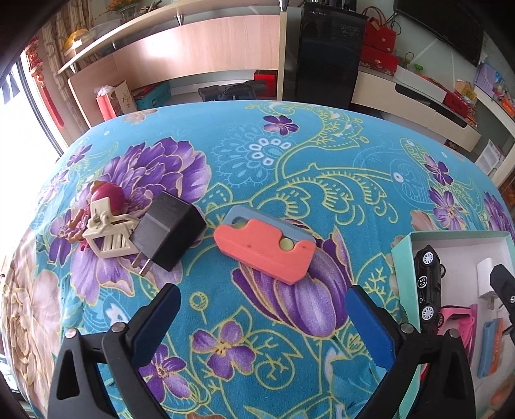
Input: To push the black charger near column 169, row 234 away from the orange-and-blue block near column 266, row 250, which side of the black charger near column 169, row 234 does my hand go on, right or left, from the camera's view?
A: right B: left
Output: A
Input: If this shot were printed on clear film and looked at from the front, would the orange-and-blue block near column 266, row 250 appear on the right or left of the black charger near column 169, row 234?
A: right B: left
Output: A
